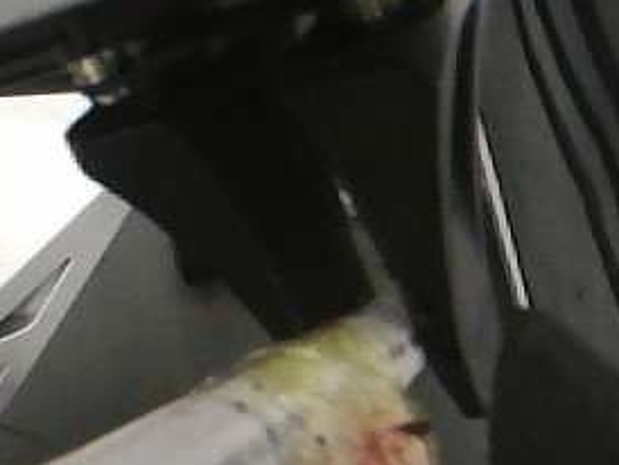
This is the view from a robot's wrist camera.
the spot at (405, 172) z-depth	15.2cm
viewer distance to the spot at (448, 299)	16.8cm
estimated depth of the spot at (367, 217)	16.1cm
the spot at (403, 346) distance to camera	16.9cm
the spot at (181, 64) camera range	15.9cm
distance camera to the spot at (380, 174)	15.4cm
